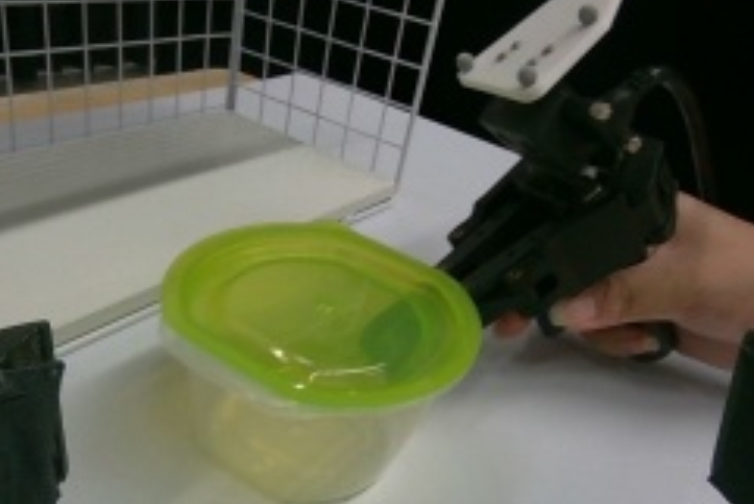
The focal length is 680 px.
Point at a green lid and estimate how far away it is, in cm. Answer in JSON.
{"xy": [342, 324], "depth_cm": 24.6}
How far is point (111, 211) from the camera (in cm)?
35.2
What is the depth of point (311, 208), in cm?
40.0
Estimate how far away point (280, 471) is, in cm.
22.8
